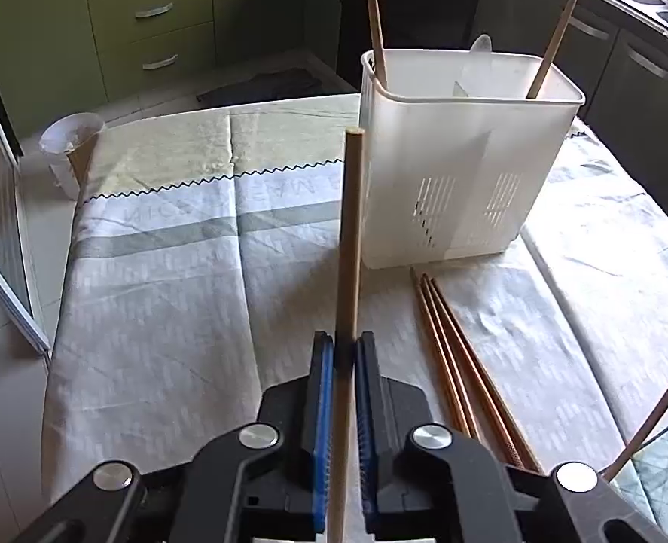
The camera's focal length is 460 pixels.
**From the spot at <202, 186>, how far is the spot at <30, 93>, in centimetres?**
146.7 cm.

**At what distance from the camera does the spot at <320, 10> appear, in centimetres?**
163.5 cm.

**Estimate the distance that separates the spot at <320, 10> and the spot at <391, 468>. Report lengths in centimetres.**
188.9 cm.

